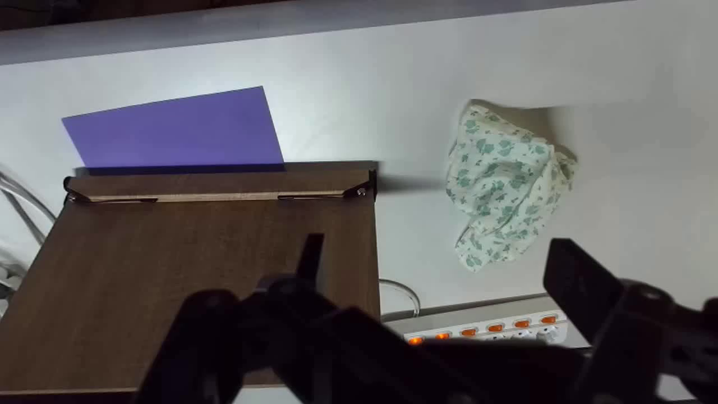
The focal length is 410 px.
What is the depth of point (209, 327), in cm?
9.6
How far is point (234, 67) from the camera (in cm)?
49.6
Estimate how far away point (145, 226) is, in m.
0.511
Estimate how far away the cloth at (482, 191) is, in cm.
53.7
